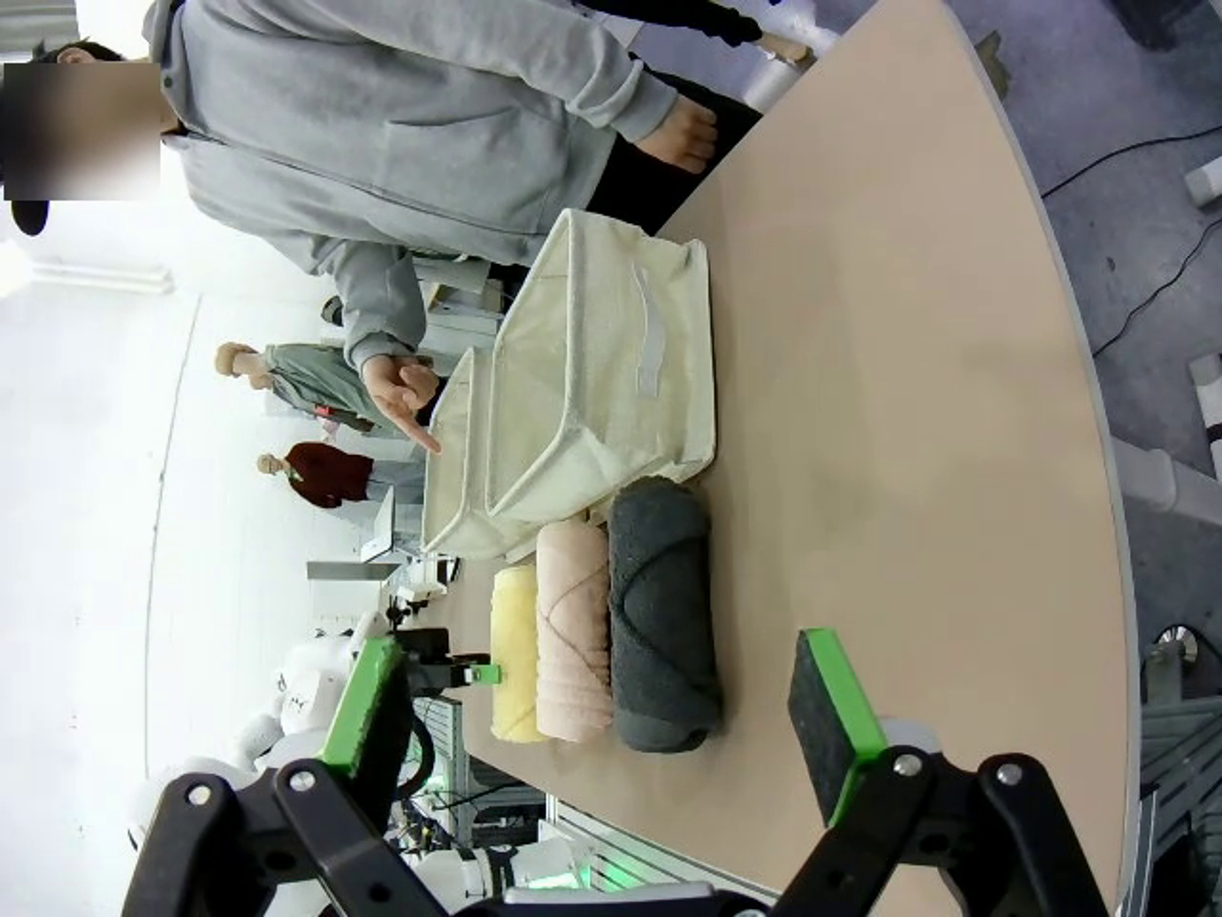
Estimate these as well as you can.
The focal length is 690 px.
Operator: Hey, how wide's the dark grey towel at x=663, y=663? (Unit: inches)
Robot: 2.9
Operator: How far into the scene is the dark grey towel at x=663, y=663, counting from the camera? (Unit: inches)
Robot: 19.1
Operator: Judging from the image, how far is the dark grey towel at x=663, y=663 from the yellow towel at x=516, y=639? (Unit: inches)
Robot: 13.6
